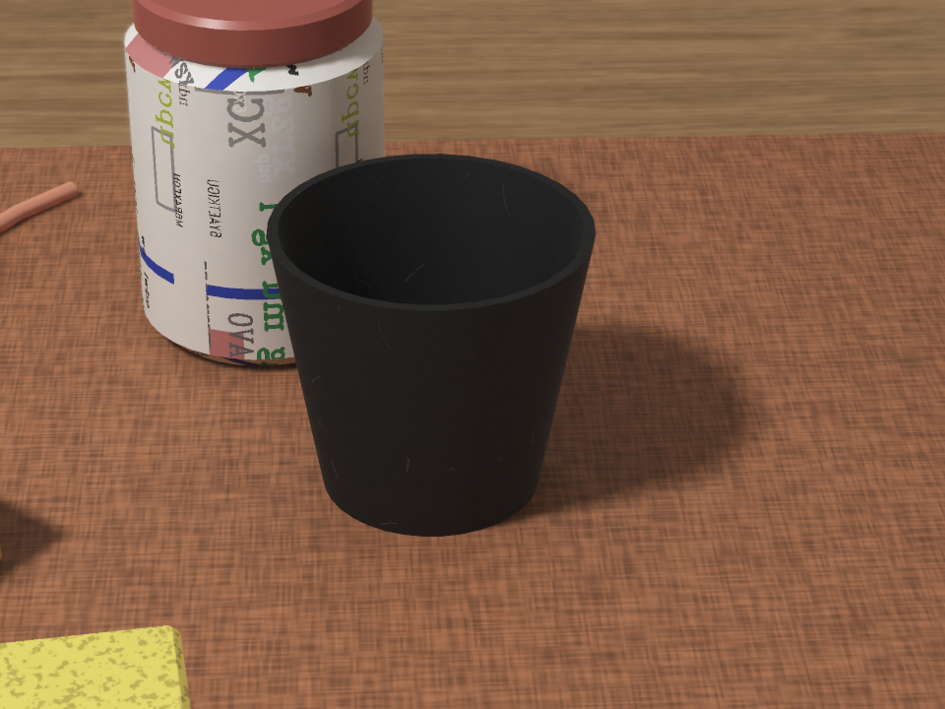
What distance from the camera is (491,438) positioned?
0.662m

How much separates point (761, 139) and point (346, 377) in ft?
0.989

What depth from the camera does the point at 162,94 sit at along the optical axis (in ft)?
2.341

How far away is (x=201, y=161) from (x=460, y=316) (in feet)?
0.418

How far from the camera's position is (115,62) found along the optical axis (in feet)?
8.375

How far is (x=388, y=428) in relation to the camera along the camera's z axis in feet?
2.154

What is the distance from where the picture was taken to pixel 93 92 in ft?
8.167

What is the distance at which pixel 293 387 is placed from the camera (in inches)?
29.48

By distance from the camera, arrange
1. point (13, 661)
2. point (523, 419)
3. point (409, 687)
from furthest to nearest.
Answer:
point (523, 419) > point (409, 687) > point (13, 661)

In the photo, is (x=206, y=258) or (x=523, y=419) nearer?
(x=523, y=419)

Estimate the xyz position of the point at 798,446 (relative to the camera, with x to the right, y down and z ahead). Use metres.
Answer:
(0.099, 0.028, 0.723)

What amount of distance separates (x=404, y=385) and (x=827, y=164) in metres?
0.293

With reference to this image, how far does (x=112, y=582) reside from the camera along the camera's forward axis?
0.662 m

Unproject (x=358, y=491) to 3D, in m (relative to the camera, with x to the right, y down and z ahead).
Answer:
(-0.032, 0.039, 0.679)

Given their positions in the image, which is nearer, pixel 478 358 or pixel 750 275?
pixel 478 358

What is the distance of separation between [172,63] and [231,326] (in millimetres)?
86

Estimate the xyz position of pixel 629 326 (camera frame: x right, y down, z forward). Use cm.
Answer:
(5.1, -0.9, 78.3)

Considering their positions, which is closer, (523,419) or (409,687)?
(409,687)

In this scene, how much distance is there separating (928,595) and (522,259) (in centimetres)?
15.2

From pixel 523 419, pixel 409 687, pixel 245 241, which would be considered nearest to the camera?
pixel 409 687

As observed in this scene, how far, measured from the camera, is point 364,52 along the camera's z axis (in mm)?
723

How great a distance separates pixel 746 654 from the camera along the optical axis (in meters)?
0.637
